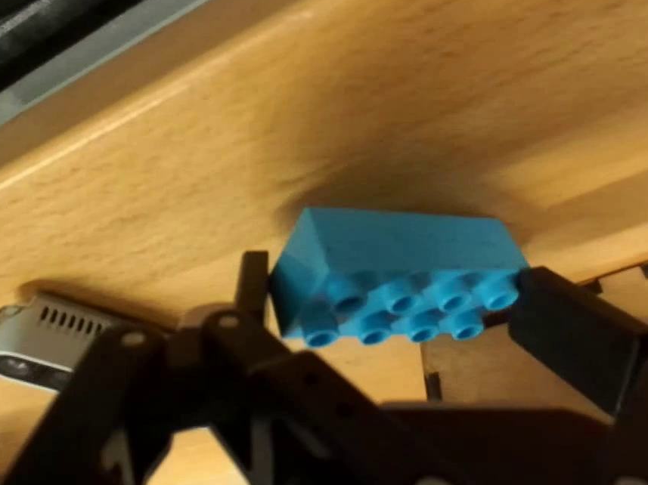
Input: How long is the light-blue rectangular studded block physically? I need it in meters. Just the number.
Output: 0.065
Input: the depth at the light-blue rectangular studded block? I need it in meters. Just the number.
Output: 0.133
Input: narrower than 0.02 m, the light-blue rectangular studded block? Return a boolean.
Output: false
